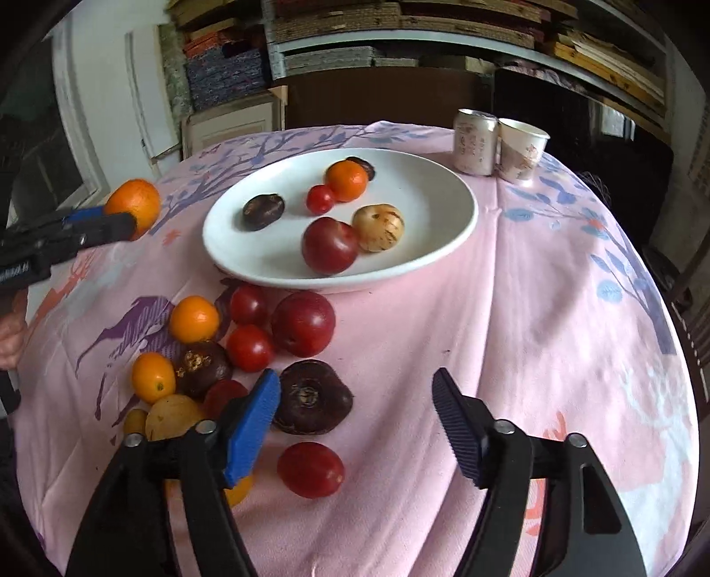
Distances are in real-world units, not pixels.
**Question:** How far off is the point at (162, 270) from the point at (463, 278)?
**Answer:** 0.295 metres

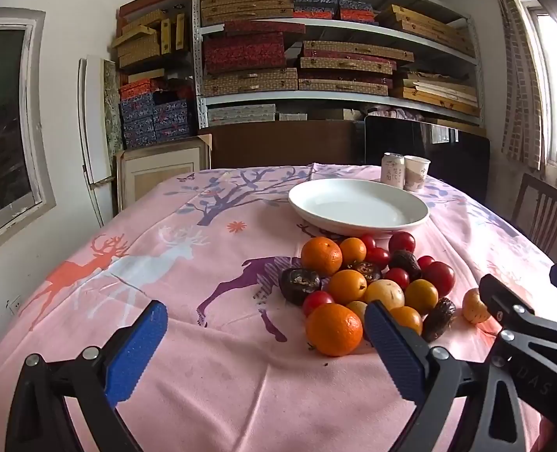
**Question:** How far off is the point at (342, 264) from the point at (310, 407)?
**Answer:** 0.171 metres

